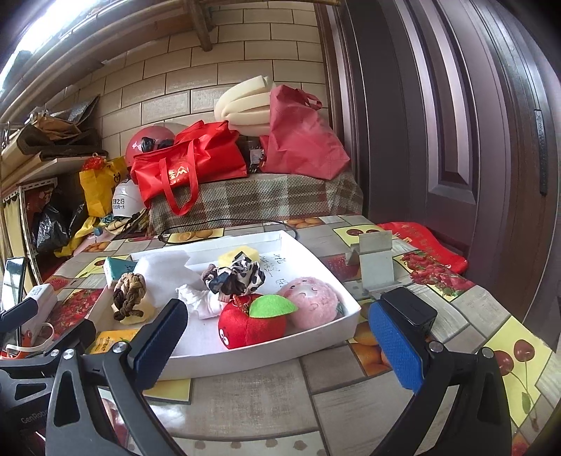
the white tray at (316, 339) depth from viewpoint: 18.0 cm
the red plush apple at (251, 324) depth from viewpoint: 17.4 cm
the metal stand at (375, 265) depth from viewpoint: 28.7 cm
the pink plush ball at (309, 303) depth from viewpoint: 20.7 cm
